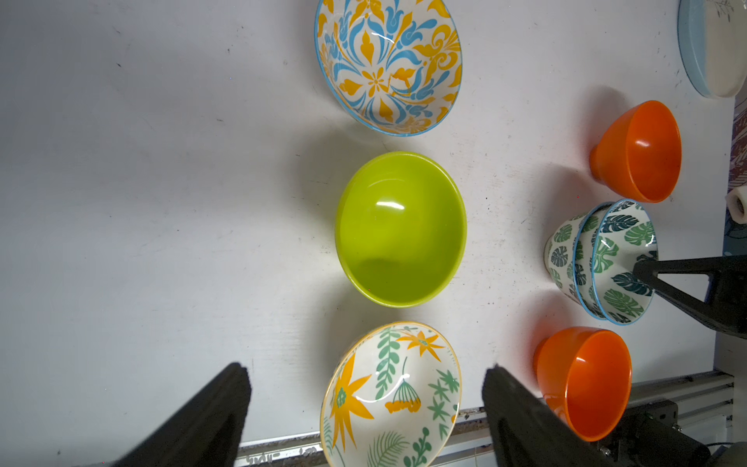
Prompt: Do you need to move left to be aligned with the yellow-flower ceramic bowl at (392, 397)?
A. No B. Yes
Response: A

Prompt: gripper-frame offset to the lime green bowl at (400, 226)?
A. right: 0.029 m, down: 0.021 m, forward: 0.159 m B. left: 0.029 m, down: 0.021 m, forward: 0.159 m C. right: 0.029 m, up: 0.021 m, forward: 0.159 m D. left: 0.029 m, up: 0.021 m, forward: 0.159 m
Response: A

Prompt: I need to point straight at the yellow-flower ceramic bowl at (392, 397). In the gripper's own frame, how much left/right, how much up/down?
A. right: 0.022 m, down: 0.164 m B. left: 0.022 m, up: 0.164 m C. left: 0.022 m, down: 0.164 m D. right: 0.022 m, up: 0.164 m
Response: A

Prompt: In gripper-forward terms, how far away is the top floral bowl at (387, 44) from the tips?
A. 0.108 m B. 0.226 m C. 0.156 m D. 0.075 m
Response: B

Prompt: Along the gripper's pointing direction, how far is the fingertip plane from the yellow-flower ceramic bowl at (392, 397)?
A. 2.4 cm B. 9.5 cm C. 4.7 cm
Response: B

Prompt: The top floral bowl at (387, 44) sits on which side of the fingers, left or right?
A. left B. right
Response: B

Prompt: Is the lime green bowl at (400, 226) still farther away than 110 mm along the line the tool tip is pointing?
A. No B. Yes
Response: B

